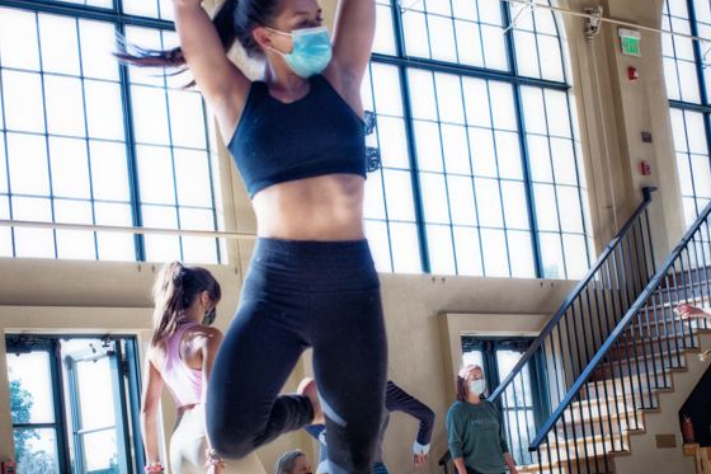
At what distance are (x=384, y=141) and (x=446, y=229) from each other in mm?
965

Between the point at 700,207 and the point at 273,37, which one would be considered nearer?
the point at 273,37

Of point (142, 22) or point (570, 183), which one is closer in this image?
point (142, 22)

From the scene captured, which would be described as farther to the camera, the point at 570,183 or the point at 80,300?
the point at 570,183

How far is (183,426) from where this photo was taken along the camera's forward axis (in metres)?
4.38

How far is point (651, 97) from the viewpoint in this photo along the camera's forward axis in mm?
13177

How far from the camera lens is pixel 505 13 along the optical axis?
12.4 meters

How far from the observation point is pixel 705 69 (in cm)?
1429

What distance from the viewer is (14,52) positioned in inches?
352

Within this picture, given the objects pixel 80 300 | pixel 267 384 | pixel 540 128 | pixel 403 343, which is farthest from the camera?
pixel 540 128

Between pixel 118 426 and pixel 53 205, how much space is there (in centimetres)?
158

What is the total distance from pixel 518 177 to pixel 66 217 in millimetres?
4688

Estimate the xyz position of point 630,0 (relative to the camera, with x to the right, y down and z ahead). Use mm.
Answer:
(2788, -2397, 13239)

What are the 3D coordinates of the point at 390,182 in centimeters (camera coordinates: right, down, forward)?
(29, -46, 1098)

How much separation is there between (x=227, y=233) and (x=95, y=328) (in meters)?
1.28

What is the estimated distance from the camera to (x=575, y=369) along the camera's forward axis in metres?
11.5

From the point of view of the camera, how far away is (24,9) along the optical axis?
357 inches

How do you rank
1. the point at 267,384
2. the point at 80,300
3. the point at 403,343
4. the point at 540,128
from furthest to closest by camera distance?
1. the point at 540,128
2. the point at 403,343
3. the point at 80,300
4. the point at 267,384

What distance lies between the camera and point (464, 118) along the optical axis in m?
11.7

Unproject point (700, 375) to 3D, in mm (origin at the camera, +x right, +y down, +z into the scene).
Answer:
(2882, 1156, 10989)

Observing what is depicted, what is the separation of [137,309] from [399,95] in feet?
11.3

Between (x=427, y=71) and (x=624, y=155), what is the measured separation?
239 centimetres

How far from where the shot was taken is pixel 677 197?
13.1m
